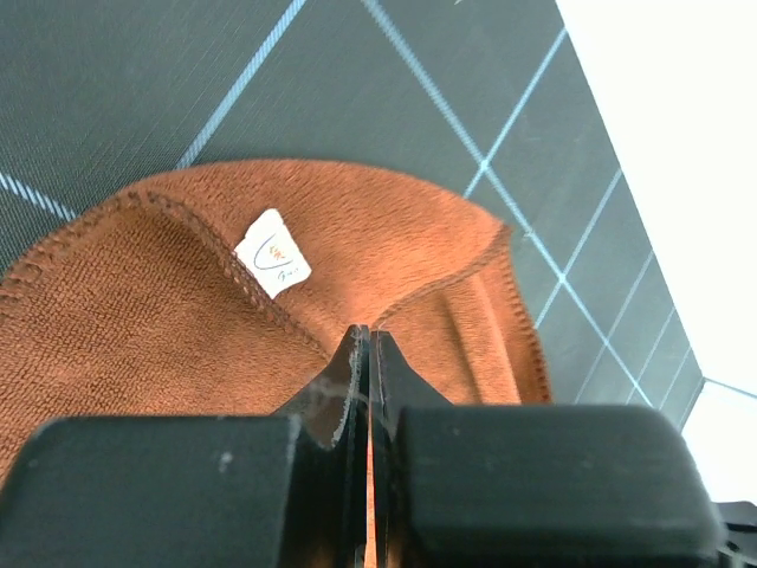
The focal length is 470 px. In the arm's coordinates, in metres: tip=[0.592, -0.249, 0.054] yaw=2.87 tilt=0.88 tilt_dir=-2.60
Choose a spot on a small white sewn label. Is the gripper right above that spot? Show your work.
Small white sewn label: at (269, 253)
Going straight down, the gripper lands at: (329, 324)
Offset right in the picture ≈ -0.023 m
Offset up in the picture ≈ 0.029 m
Picture right, in the arm's axes = (cos(yaw), sin(yaw)) = (cos(2.87), sin(2.87)) = (-0.963, 0.268)
Picture up, in the arm's axes = (-sin(yaw), cos(yaw)) = (-0.268, -0.963)
Move = offset right * picture right + offset up * picture up = -0.023 * (-0.963, 0.268) + 0.029 * (-0.268, -0.963) = (0.014, -0.034) m
New position = tip + move = (0.592, -0.249) + (0.014, -0.034) = (0.606, -0.283) m
Length of the move = sqrt(0.014^2 + (-0.034)^2) = 0.037 m
Lined up (within 0.02 m)? 0.037 >= 0.02, so no
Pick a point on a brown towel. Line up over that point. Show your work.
Brown towel: at (133, 312)
Going straight down, the gripper lands at: (329, 324)
Offset right in the picture ≈ -0.061 m
Offset up in the picture ≈ 0.016 m
Picture right, in the arm's axes = (cos(yaw), sin(yaw)) = (cos(2.87), sin(2.87)) = (-0.963, 0.268)
Picture up, in the arm's axes = (-sin(yaw), cos(yaw)) = (-0.268, -0.963)
Move = offset right * picture right + offset up * picture up = -0.061 * (-0.963, 0.268) + 0.016 * (-0.268, -0.963) = (0.054, -0.032) m
New position = tip + move = (0.592, -0.249) + (0.054, -0.032) = (0.646, -0.281) m
Length of the move = sqrt(0.054^2 + (-0.032)^2) = 0.063 m
Lined up already (within 0.02 m)? 0.063 >= 0.02, so no
